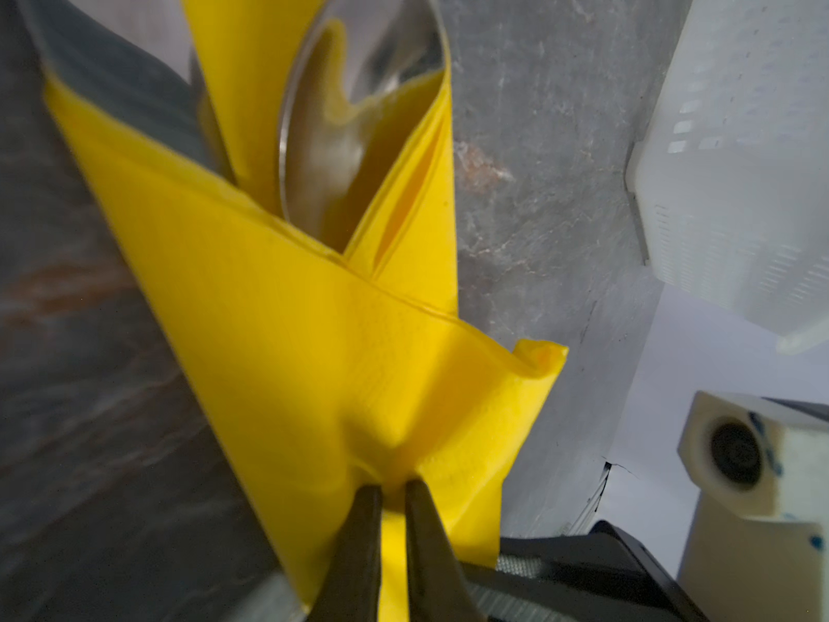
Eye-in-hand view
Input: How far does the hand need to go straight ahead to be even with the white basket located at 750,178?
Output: ~106 mm
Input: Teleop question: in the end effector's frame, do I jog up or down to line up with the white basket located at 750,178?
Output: up
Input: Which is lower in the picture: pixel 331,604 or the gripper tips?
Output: pixel 331,604
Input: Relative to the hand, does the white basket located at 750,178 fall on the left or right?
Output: right
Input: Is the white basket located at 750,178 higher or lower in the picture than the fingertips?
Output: higher
